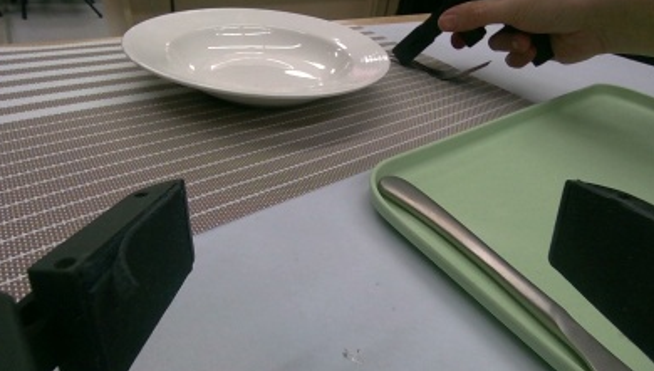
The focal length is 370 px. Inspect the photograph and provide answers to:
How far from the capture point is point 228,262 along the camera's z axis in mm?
167

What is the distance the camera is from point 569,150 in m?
0.284

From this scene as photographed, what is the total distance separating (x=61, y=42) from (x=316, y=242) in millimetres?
338

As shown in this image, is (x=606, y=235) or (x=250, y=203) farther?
(x=250, y=203)

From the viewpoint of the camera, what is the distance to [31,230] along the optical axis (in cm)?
16.7

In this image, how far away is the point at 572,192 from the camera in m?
0.093

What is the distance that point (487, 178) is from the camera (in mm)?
239

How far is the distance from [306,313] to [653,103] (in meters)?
0.434

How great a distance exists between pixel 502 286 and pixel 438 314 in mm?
34

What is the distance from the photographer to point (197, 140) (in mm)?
240

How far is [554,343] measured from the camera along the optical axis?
0.143m

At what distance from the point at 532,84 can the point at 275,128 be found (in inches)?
12.48

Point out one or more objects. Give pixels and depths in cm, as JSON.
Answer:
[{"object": "plate", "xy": [254, 52], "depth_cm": 35.3}, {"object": "knife", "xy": [480, 262], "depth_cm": 17.3}]

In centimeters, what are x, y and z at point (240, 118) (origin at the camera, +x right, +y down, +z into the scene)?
(-6.4, -4.9, 26.9)

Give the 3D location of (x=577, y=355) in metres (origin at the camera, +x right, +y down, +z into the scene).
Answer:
(0.098, 0.066, 0.139)

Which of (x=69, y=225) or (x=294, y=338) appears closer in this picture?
(x=294, y=338)

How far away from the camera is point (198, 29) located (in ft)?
1.102

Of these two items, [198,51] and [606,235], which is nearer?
[606,235]
